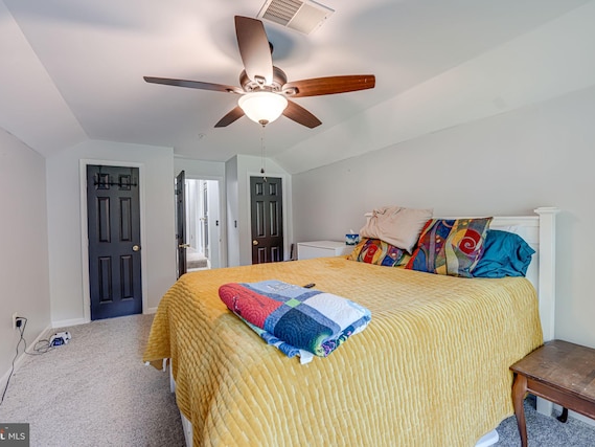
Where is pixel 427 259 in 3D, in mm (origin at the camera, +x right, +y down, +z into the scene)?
(991, 272, 2091)

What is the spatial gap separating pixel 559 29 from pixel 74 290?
5004 mm

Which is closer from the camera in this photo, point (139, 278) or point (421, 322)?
point (421, 322)

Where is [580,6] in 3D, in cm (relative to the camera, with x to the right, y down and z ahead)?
(149, -114, 146)

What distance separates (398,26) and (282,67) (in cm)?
78

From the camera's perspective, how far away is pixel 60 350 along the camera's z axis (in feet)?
8.51

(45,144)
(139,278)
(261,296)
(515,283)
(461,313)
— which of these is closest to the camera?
(261,296)

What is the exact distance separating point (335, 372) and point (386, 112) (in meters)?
2.48

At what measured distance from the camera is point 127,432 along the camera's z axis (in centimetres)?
157

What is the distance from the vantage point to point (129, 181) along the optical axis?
3587 mm

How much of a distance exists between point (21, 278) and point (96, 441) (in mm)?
1837

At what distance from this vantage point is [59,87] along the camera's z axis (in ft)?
6.79

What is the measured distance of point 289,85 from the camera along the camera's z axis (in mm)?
1626

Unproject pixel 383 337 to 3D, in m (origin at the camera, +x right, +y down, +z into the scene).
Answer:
(0.32, 0.42, 1.01)

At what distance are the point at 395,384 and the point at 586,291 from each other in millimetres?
1640

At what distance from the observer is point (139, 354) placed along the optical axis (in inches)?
98.5

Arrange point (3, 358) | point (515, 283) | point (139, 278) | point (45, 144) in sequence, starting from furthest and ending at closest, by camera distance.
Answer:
1. point (139, 278)
2. point (45, 144)
3. point (3, 358)
4. point (515, 283)

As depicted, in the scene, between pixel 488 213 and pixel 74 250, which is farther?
pixel 74 250

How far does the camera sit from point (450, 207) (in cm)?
251

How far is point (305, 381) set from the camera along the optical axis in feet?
2.69

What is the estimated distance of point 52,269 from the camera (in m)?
3.20

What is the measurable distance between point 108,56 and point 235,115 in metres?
0.86

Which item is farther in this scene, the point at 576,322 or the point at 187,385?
the point at 576,322
